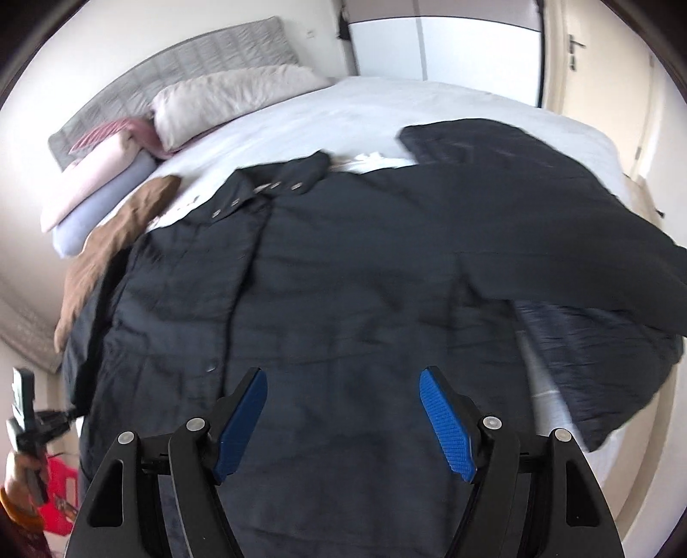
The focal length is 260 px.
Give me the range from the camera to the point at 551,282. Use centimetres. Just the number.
19.5
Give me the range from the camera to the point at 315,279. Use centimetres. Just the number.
28.3
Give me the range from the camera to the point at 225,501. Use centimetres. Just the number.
17.0
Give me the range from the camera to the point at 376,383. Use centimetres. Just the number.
20.9
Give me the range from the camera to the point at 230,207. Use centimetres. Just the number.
40.9
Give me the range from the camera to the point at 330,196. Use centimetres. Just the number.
35.6
